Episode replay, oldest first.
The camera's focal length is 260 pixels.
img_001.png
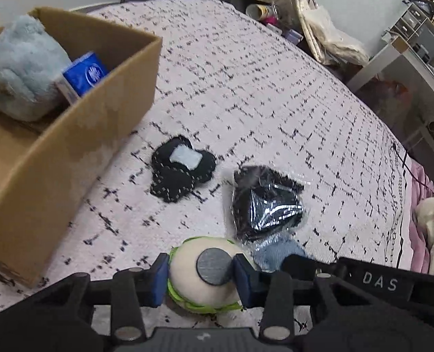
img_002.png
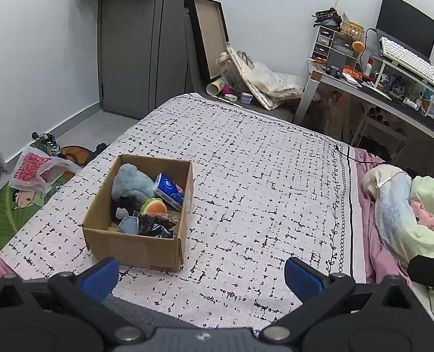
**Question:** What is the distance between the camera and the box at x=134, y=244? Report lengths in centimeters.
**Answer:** 34.5 centimeters

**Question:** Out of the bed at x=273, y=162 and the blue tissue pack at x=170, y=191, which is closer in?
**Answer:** The blue tissue pack

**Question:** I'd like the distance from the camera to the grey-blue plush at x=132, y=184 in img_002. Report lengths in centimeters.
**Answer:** 43.4 centimeters

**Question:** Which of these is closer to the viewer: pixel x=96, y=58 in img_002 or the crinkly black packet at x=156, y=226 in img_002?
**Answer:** The crinkly black packet at x=156, y=226 in img_002

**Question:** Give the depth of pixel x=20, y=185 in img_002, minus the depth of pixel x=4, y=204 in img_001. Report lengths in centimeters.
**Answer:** 90.9 centimeters

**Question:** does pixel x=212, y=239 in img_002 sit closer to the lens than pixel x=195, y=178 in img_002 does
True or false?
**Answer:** True

